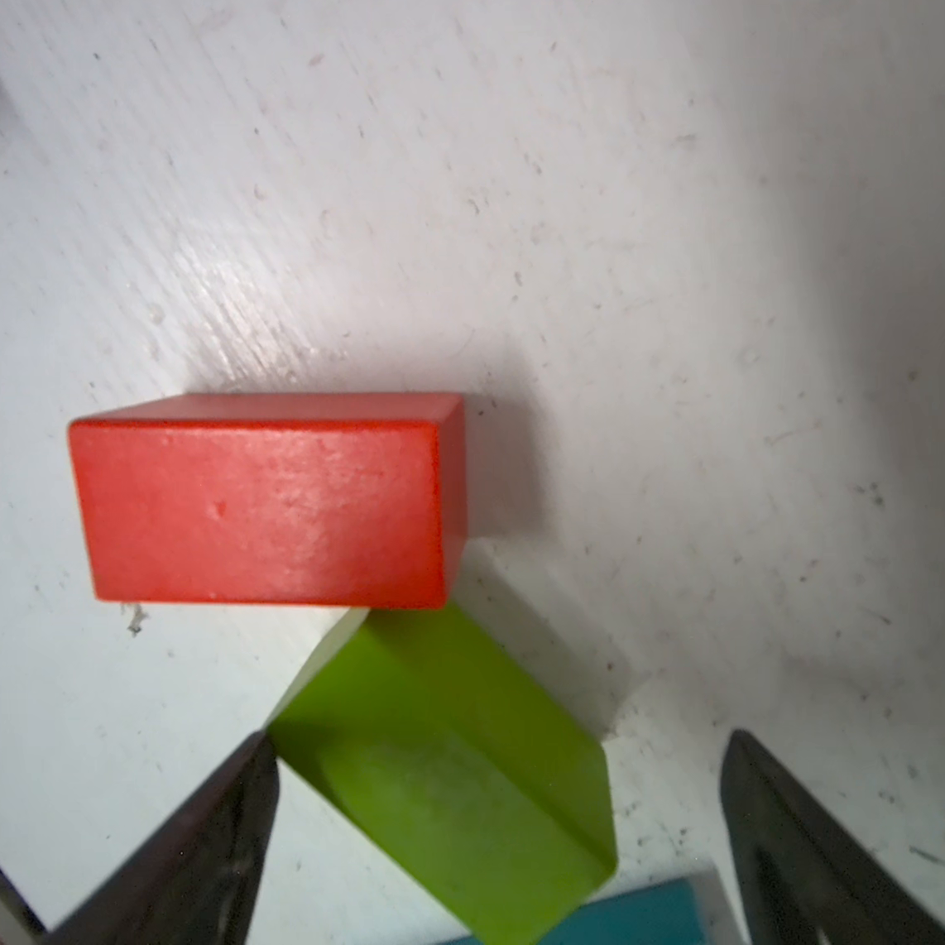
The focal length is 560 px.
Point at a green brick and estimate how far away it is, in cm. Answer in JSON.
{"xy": [430, 740], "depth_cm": 9.3}
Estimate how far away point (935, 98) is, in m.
0.096
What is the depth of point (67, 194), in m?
0.107
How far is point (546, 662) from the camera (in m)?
0.122
